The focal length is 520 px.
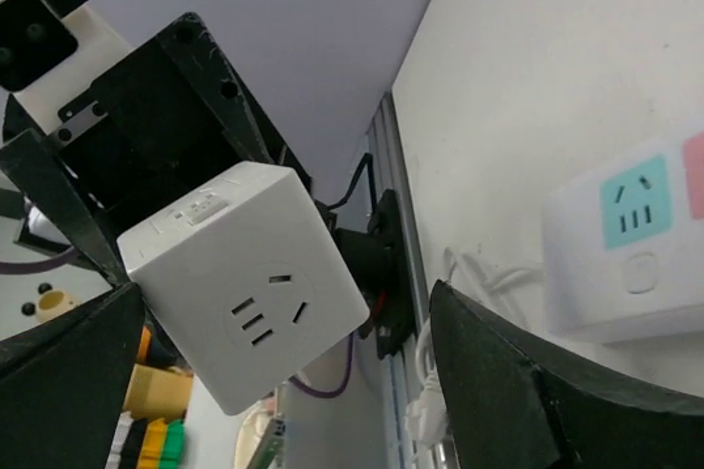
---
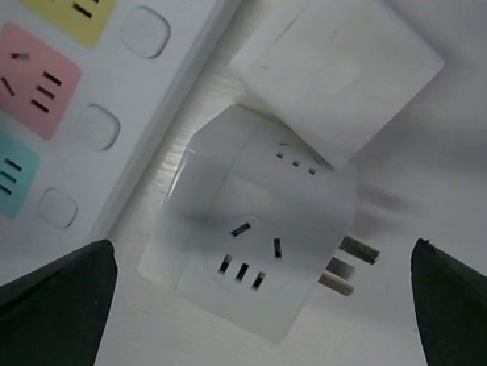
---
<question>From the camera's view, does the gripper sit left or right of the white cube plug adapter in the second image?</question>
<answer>left</answer>
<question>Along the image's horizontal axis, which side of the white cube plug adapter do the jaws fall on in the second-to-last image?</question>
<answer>right</answer>
